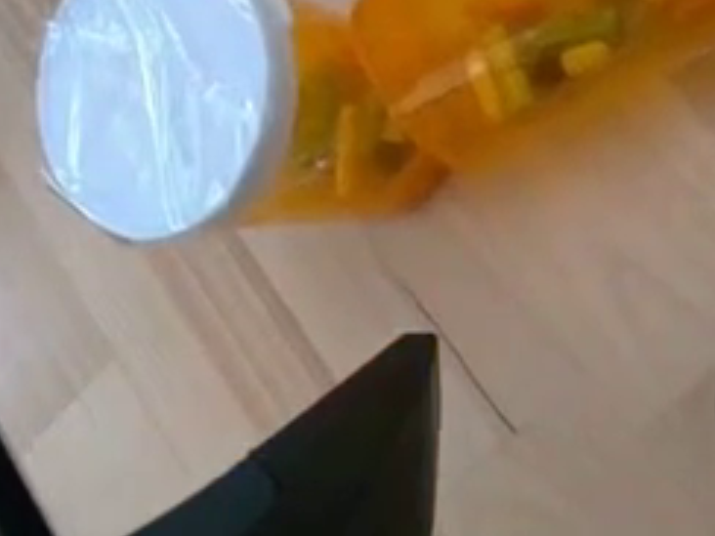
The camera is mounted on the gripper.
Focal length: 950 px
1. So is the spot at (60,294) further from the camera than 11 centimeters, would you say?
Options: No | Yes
Yes
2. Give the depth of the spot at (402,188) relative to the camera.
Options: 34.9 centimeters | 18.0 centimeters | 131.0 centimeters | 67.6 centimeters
18.0 centimeters
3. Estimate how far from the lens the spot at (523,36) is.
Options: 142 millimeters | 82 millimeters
142 millimeters
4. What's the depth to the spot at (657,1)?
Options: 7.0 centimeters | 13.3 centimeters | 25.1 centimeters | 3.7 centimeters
13.3 centimeters
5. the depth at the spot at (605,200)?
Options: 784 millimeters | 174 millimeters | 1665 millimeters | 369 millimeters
174 millimeters
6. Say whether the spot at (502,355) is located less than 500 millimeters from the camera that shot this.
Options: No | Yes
Yes
